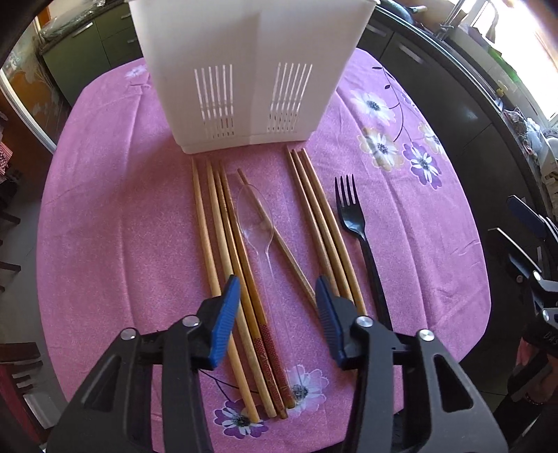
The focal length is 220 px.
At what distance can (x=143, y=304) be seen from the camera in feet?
0.47

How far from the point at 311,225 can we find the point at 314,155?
0.247 feet

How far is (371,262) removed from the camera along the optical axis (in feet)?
0.57

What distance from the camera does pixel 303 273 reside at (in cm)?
16.5

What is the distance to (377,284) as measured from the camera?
171mm

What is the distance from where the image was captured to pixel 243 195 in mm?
180

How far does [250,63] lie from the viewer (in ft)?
0.34

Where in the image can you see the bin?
[244,70]

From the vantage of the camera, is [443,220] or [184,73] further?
[443,220]

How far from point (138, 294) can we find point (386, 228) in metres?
0.23

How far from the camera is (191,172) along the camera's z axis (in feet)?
0.59

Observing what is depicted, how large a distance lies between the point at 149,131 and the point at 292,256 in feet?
0.66

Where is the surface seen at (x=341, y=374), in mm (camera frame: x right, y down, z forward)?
(55, 125, 147)

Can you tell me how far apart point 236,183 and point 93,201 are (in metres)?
0.16

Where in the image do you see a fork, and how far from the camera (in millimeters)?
(356,223), 184 millimeters

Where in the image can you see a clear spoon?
(258, 230)

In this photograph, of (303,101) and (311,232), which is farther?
(311,232)

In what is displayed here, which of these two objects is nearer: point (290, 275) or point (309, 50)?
point (309, 50)

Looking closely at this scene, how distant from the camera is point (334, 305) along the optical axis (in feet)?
0.28

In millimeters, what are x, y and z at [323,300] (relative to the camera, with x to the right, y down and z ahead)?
(22, 34, 96)
